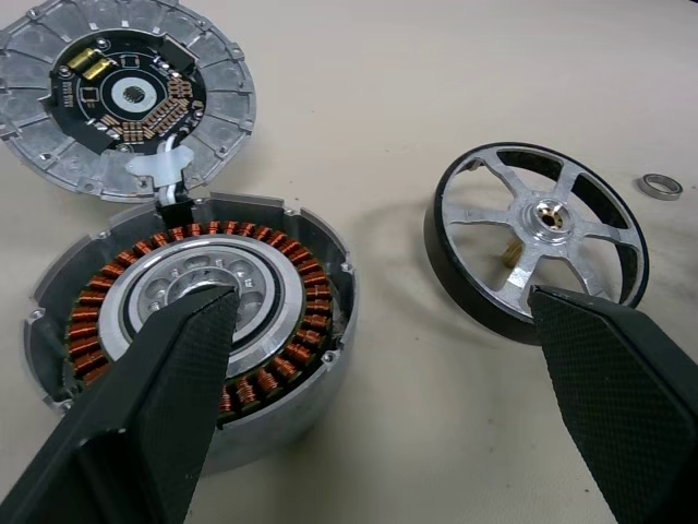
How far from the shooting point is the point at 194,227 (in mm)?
153

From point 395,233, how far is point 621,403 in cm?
12.9

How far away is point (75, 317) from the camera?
0.122 meters

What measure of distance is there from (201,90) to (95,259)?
0.258 ft

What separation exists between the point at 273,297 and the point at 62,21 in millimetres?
130

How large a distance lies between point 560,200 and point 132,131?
16.2cm

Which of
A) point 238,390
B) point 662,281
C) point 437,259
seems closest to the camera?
point 238,390

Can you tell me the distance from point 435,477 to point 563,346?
2.24 inches

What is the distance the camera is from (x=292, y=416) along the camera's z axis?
0.111 m

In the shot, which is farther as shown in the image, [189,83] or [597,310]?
[189,83]

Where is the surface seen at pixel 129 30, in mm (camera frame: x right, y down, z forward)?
(-85, -90, 163)

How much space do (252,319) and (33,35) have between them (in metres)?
0.129

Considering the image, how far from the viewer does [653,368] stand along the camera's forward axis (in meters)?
0.064

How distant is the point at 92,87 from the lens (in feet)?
0.509

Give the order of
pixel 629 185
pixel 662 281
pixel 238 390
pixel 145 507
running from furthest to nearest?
pixel 629 185, pixel 662 281, pixel 238 390, pixel 145 507

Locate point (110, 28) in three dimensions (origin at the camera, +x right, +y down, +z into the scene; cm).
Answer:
(-9.1, -8.9, 16.1)

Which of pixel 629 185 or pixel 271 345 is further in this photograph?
pixel 629 185

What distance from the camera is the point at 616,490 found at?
7.2 centimetres

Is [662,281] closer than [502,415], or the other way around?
[502,415]

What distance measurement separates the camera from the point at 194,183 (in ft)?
0.507

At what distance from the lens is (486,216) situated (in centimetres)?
15.9

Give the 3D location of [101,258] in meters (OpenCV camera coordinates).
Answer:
(-0.081, -0.002, 0.139)

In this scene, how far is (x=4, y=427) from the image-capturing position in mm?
120
